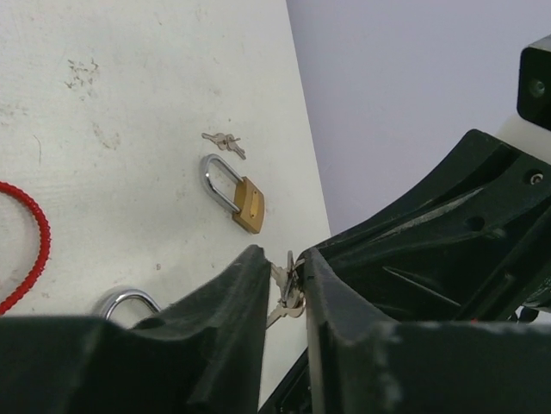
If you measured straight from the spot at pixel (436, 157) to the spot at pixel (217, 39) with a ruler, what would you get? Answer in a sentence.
The distance of the spot at pixel (436, 157) from the spot at pixel (217, 39) is about 46.8 cm.
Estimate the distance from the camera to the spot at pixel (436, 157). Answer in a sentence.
From the viewpoint of this photo, the spot at pixel (436, 157) is 71.1 cm away.
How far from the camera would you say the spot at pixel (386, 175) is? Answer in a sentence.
The spot at pixel (386, 175) appears at a camera distance of 75.3 cm.
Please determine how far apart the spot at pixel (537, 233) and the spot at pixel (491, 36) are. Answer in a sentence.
The distance separating the spot at pixel (537, 233) and the spot at pixel (491, 36) is roughly 65.0 cm.
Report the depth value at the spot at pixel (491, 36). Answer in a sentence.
Measured from the camera, the spot at pixel (491, 36) is 65.6 cm away.
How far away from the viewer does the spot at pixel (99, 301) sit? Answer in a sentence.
The range from the camera to the spot at pixel (99, 301) is 26.6 cm.
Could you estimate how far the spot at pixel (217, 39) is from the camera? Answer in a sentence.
The spot at pixel (217, 39) appears at a camera distance of 47.3 cm.
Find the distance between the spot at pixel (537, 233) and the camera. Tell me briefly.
The depth of the spot at pixel (537, 233) is 16.3 cm.
